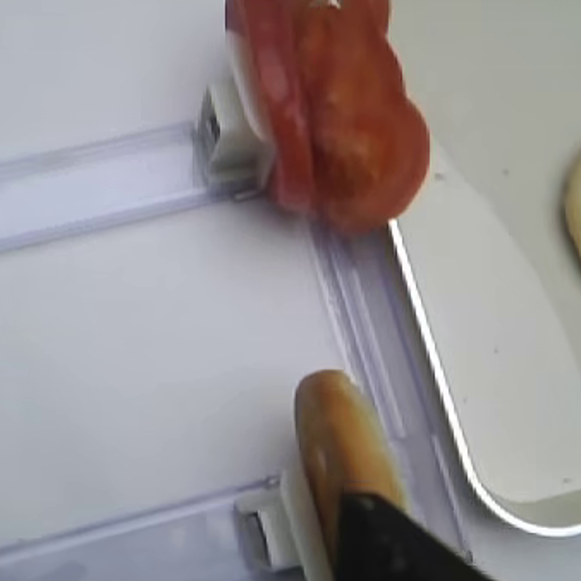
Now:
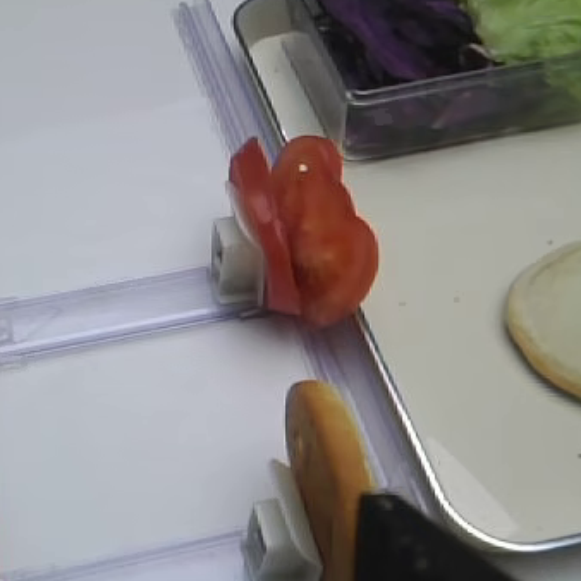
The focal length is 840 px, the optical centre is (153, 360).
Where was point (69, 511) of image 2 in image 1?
[32, 468]
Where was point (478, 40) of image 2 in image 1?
out of view
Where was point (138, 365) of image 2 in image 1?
[106, 269]
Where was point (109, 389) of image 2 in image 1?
[71, 304]
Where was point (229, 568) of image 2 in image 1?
[218, 535]
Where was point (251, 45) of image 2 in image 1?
out of view
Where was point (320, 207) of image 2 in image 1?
[355, 73]
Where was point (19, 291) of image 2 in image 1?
out of view
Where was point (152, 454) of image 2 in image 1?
[127, 393]
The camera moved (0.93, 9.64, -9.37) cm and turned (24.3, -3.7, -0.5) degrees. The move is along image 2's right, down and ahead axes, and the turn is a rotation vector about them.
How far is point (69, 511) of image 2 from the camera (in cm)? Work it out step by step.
Same point in image 1: (32, 468)
Lens distortion: small
With the camera's turn undone = (32, 468) rotated by (-24.3, 3.7, 0.5) degrees = (70, 874)
Parallax in y = 874 - 511 = 363 px
Pixels from centre = 874 - 360 = 514 px
Depth = (focal length × move down - pixels from centre × move ahead) / parallax = (840 × 9.64 - 514 × (-9.37)) / 363 = (8097.6 - (-4816.18)) / 363 = 12913.78 / 363 = 35.6 cm
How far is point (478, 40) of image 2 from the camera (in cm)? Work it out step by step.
Same point in image 1: out of view, so can't triangulate
Depth ≈ 48.0 cm
